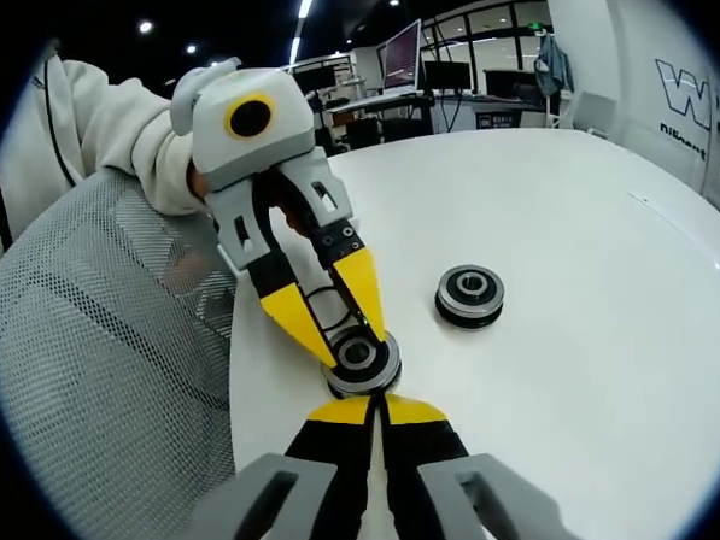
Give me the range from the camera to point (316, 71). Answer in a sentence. That's 273.5 centimetres.
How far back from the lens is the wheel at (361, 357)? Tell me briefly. Somewhere near 12.2 centimetres.
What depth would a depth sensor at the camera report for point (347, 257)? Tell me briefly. Approximately 13.0 centimetres.
